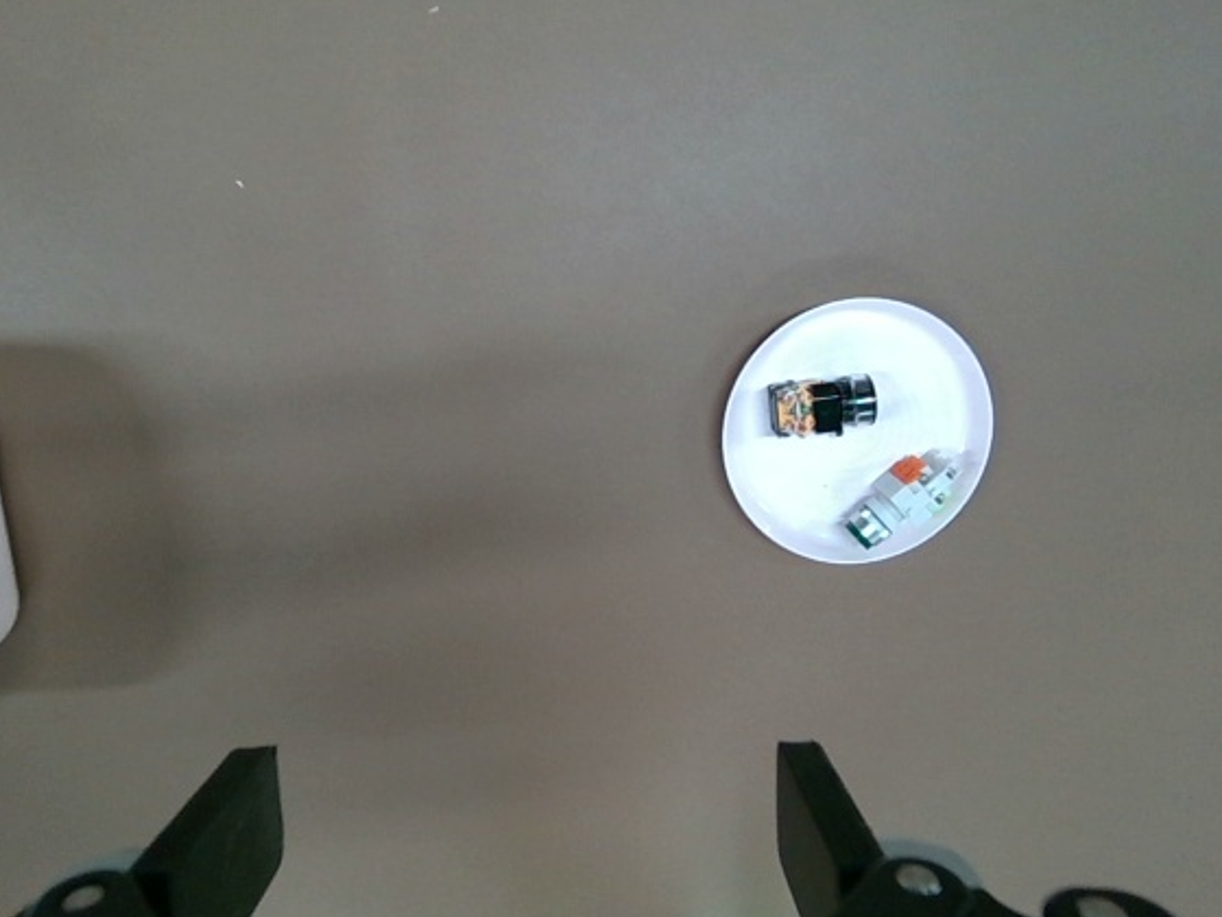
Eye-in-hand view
What does the white plate at (799,487) measure across? Measure in centimeters. -> 18.6 cm
How much distance separates the camera from the white plate at (799,487)? Measure in centimeters. -> 59.4 cm
